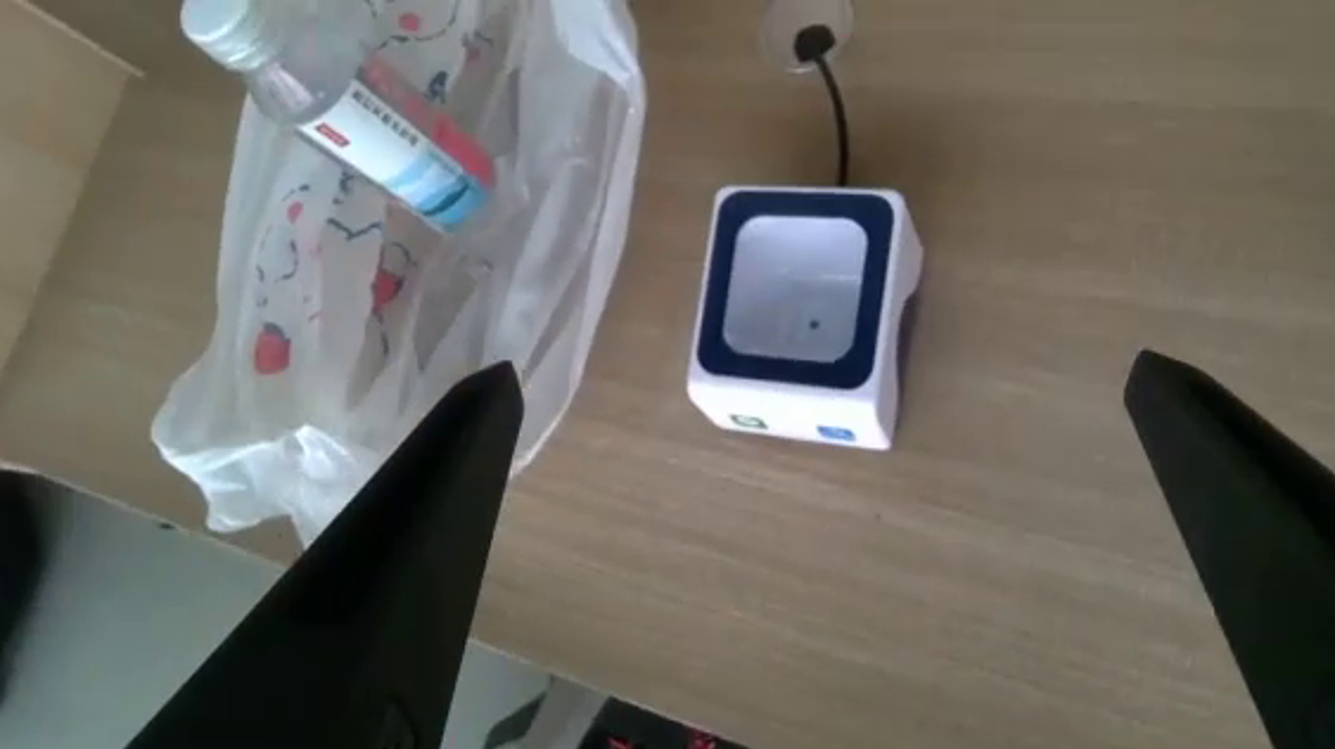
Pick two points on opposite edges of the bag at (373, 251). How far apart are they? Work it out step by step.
Real span: about 19.6 cm
Opposite edges: (226, 210), (598, 316)
Span in the image = sqrt((598 - 226)^2 + (316 - 210)^2) = 387 px
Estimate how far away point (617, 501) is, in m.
0.430
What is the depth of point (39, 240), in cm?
61.2
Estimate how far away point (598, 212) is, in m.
0.467
